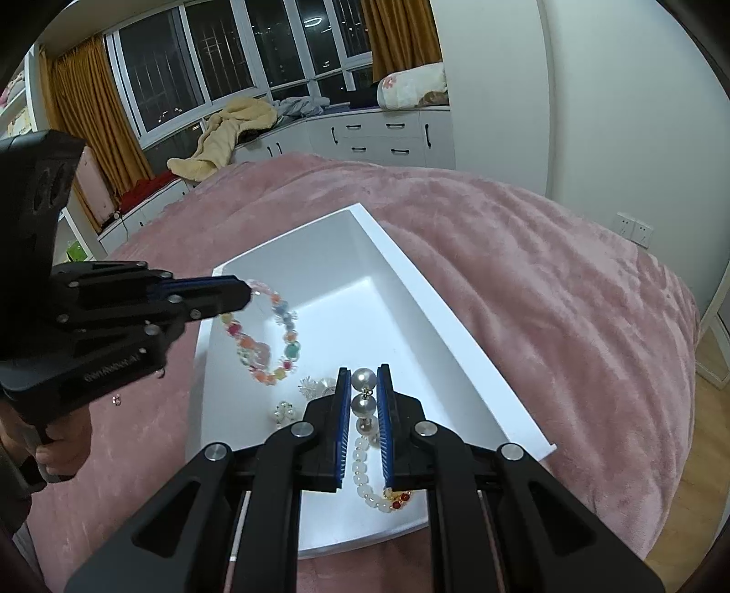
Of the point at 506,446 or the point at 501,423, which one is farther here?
the point at 501,423

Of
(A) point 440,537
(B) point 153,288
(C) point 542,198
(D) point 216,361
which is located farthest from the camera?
(C) point 542,198

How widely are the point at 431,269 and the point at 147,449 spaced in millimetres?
410

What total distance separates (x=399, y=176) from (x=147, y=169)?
6.938 ft

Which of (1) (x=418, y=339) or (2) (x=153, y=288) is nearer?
(2) (x=153, y=288)

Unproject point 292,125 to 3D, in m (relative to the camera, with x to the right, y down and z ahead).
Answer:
(-0.558, -1.352, 1.777)

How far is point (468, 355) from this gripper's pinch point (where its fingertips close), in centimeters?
5.2

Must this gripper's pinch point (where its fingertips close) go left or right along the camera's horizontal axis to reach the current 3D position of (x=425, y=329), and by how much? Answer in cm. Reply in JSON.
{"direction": "right", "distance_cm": 3.7}

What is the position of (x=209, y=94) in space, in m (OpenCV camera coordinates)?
(-1.349, -1.804, 1.635)

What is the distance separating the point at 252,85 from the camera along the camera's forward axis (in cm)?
186.8

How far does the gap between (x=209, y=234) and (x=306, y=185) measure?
259 millimetres

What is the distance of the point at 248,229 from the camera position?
527 millimetres

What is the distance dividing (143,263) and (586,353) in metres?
0.331

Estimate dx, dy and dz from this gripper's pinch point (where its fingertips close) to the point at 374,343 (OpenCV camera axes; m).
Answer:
(0.008, 0.004, 0.151)

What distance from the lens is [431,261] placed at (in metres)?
0.318

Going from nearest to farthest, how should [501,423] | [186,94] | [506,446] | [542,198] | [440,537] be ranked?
[440,537] < [506,446] < [501,423] < [542,198] < [186,94]

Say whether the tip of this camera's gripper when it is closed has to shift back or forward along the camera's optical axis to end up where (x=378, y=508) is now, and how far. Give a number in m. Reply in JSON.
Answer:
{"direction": "forward", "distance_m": 0.035}

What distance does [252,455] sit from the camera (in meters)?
0.068

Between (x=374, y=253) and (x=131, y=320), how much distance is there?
202 mm

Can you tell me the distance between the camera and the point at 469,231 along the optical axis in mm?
337

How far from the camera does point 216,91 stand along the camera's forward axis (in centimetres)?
165.8

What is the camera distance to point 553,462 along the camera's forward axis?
0.144 m

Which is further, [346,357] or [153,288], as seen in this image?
[346,357]

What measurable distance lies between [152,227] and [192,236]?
58.4 centimetres

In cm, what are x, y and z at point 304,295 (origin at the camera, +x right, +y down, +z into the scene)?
(-7.6, -0.9, 34.3)

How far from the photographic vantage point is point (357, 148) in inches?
66.97

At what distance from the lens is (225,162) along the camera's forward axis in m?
1.493
